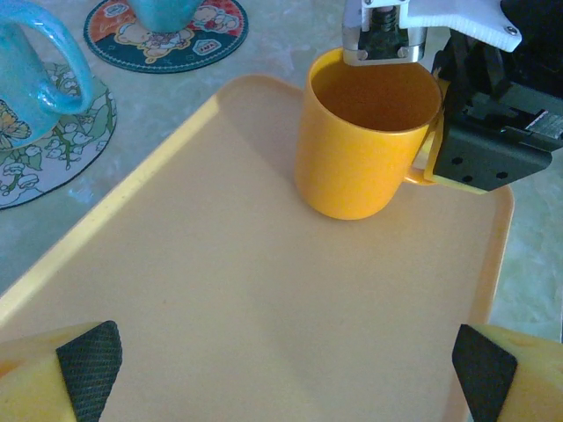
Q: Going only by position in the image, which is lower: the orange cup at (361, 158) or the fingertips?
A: The fingertips are lower in the image.
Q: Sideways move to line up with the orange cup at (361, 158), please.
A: Estimate: 0.041 m right.
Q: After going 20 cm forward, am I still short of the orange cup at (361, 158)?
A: No.
